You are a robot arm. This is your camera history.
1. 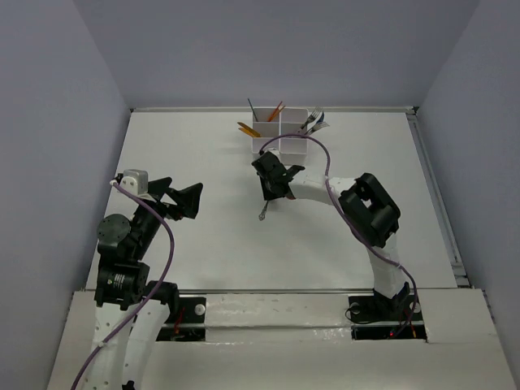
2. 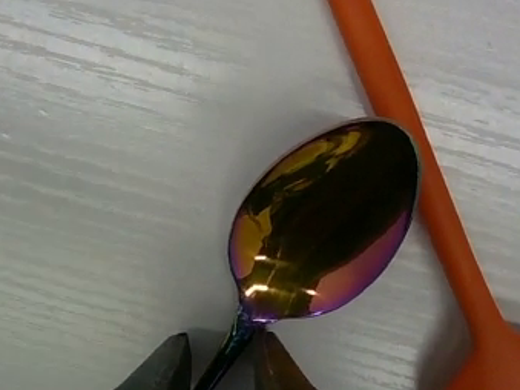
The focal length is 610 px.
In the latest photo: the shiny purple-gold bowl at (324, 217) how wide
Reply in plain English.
Width-wise, the shiny purple-gold bowl at (324, 217) comes in at 31 mm.
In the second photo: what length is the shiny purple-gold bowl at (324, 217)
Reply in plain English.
Along its longest axis, the shiny purple-gold bowl at (324, 217) measures 45 mm.
